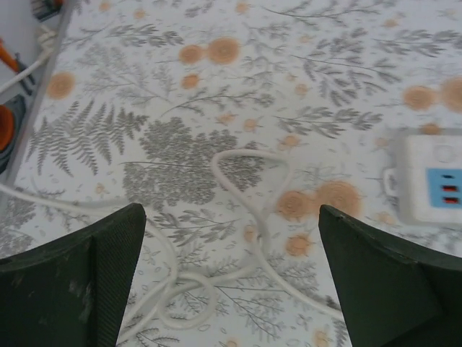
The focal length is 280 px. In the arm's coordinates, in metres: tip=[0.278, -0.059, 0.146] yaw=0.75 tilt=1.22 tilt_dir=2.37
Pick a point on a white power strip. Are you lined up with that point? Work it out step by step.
White power strip: pixel (426, 178)
Spot straight below the gripper: (247, 240)
Gap right in the image ~ 0.156 m
Gap up in the image ~ 0.046 m
Image right, in the arm's axes = (cos(yaw), sin(yaw)) = (cos(0.75), sin(0.75)) = (0.732, 0.682)
Image up, in the arm's axes = (-sin(yaw), cos(yaw)) = (-0.682, 0.732)
Move = gap right * image right + gap up * image up = 0.156 * (0.732, 0.682) + 0.046 * (-0.682, 0.732) = (0.083, 0.140) m
Goal = tip + move = (0.278, -0.059) + (0.083, 0.140) = (0.361, 0.081) m
Length of the move = sqrt(0.083**2 + 0.140**2) = 0.163 m
Lined up (within 0.02 m)? 0.163 >= 0.02, so no
